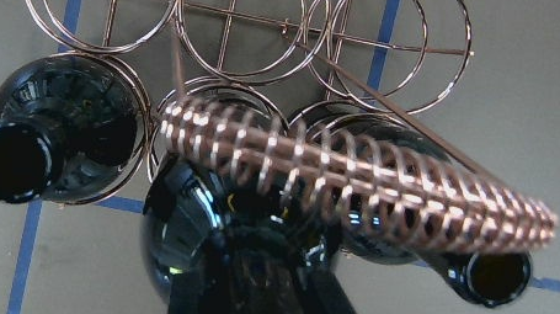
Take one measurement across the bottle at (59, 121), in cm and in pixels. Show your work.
True span: about 7.0 cm
Endpoints: (59, 54), (59, 201)
Span in the image = 201 - 54 = 147 px
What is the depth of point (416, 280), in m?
0.480
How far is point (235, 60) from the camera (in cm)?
44.4
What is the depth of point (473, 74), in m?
0.461
